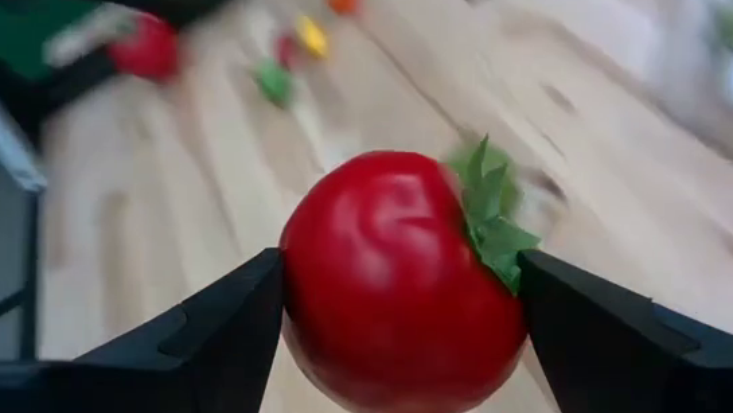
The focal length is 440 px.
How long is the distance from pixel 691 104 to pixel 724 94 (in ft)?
0.055

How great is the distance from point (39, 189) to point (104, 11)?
0.331 meters

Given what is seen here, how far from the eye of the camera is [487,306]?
93mm

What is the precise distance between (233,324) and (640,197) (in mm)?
260

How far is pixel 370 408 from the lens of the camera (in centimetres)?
9.8

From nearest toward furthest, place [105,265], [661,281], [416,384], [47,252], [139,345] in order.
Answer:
1. [139,345]
2. [416,384]
3. [661,281]
4. [105,265]
5. [47,252]

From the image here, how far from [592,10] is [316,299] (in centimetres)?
35.2

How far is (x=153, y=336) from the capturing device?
0.064 metres

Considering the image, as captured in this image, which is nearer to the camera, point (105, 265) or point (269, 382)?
point (269, 382)

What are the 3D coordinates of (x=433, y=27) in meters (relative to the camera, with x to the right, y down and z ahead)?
(0.060, -0.160, 0.386)

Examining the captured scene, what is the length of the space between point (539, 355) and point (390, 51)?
0.339m

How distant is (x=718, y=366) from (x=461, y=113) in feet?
0.948

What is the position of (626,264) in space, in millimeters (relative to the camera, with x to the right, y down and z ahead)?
(144, 32, 239)

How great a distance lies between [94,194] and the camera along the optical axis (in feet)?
1.421

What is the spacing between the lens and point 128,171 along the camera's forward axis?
0.432 meters

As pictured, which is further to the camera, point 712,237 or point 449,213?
point 712,237

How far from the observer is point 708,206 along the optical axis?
0.783ft

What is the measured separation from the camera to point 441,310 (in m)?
0.090

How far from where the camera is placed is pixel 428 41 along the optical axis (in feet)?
1.249

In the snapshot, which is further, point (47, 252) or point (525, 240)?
point (47, 252)

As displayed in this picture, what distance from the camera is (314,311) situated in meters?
0.095

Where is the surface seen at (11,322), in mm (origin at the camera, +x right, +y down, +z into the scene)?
(-307, 100, 379)

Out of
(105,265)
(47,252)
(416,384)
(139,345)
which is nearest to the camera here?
(139,345)
